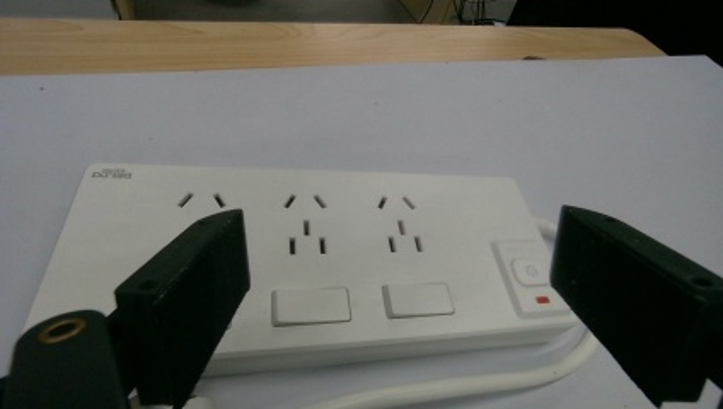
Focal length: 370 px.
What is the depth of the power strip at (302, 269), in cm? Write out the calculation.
Real size ≈ 8.7 cm
Endpoints: (300, 364), (306, 170)
Apparent size = √((306 - 300)² + (364 - 170)²) = 194 px
Depth = focal length × real size / apparent size = 370 × 8.7 / 194 = 16.6 cm
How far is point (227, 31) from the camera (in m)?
0.311
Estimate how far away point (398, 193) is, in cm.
18.5
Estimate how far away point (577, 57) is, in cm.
42.7
